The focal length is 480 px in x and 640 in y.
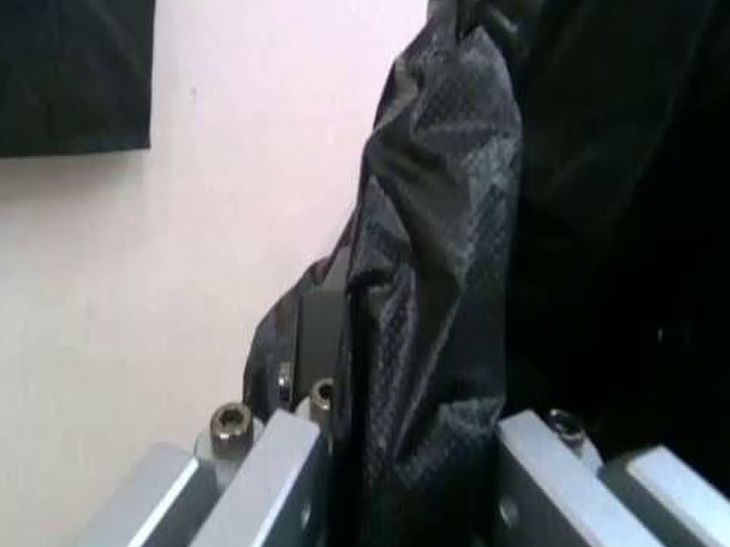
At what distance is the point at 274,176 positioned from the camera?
23.72 inches

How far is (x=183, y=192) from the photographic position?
0.498 meters

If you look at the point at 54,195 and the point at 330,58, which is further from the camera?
the point at 330,58

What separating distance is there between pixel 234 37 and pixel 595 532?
0.516 meters

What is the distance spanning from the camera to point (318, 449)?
0.279 ft

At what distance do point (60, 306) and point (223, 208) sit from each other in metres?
0.193

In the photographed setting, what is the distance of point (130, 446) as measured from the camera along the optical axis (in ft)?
1.688

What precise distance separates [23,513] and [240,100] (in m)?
0.385

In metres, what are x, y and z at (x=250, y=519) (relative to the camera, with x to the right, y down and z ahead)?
(-0.016, 0.026, 0.067)

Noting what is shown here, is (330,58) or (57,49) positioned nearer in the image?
(57,49)

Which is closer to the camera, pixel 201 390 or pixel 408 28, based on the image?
pixel 201 390

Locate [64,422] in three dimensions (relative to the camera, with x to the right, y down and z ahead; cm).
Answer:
(-29.6, 11.0, 44.4)

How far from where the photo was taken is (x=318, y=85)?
0.630 meters

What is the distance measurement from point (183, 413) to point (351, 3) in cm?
45.5

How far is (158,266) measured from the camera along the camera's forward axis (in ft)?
1.615

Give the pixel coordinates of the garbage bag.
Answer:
[428, 292]

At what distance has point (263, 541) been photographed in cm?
6.5

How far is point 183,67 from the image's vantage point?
46.4 centimetres
